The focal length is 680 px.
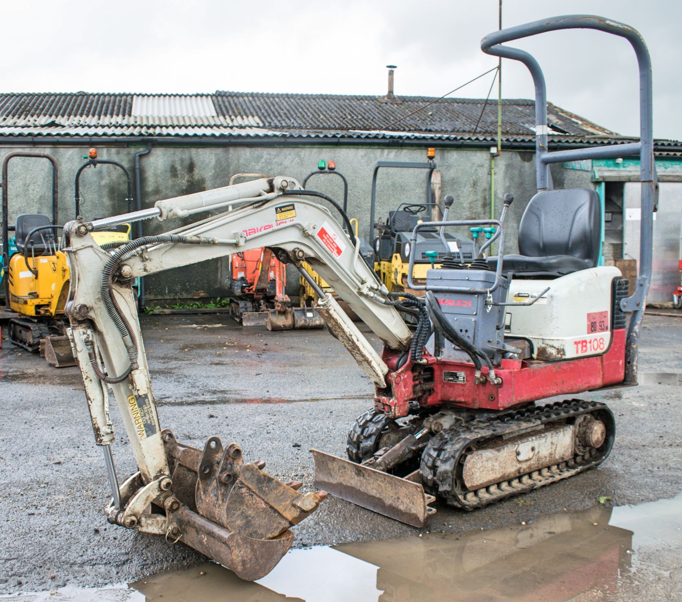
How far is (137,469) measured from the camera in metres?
4.71

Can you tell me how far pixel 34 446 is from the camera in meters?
5.35

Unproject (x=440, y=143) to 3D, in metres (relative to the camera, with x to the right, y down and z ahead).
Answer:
(2.27, -3.61, 15.55)

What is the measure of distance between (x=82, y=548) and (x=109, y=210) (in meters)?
11.6

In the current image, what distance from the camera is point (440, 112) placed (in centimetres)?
1880

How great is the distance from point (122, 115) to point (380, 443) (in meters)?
13.6

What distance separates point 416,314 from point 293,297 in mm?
10558

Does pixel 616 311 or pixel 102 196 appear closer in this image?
pixel 616 311

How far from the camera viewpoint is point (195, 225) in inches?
149

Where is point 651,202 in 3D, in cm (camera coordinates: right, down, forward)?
(227, -72, 495)

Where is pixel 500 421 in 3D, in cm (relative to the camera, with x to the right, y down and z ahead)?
(109, 82, 465)

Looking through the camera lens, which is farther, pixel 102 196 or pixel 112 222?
pixel 102 196

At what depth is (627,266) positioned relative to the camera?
586 inches

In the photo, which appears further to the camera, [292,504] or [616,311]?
[616,311]

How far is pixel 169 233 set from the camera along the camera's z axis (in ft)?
12.0

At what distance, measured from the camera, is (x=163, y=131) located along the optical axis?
14.3 metres

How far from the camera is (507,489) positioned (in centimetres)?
448

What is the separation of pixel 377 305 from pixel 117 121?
41.8ft

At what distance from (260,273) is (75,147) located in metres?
5.16

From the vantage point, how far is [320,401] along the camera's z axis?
22.4 ft

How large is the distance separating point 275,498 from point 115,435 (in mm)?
2816

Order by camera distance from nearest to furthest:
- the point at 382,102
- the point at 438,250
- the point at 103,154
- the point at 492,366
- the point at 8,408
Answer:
the point at 492,366, the point at 8,408, the point at 438,250, the point at 103,154, the point at 382,102

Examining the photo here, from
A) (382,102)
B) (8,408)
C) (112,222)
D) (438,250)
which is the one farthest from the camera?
(382,102)
